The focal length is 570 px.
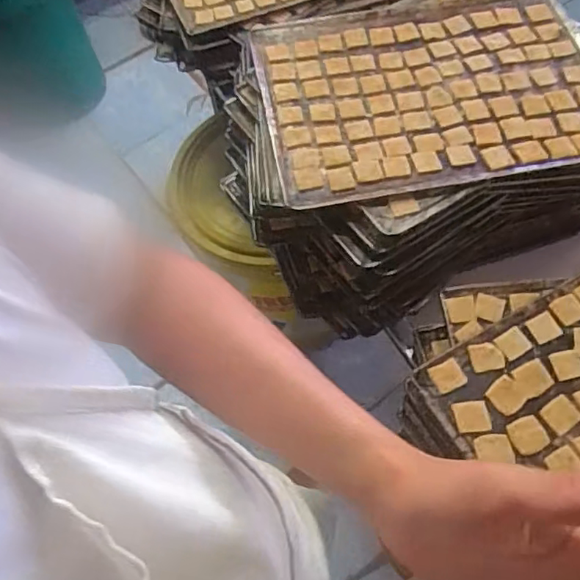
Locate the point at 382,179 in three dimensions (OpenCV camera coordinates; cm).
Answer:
(10.9, -12.9, 65.8)

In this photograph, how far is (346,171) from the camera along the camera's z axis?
663 mm

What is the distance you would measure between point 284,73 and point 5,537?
668mm

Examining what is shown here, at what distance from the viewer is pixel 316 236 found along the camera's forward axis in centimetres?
69.2

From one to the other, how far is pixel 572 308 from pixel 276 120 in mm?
416

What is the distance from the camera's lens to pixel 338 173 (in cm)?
66.2

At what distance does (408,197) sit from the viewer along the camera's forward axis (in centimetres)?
64.7

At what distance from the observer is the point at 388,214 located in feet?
2.103

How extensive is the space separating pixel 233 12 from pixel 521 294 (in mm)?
661

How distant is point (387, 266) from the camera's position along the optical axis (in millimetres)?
648

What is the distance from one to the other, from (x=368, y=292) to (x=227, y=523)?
0.393m

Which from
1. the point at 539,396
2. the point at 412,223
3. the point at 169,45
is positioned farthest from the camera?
the point at 169,45

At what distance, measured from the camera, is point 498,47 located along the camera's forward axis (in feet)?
2.539

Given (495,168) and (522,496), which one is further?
(495,168)

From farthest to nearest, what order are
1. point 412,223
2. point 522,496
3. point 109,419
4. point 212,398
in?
point 412,223 → point 212,398 → point 109,419 → point 522,496

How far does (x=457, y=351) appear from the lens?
60.3 centimetres

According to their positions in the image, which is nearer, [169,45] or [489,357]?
[489,357]

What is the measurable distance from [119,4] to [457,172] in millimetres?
2264

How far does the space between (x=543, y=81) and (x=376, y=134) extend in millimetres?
248

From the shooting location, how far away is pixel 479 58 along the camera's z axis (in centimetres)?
76.6

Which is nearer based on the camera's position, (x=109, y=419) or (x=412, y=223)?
(x=109, y=419)

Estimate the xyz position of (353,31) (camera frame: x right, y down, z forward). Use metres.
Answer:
(0.092, -0.369, 0.803)

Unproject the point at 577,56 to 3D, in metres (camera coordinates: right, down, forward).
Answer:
(0.393, -0.319, 0.760)
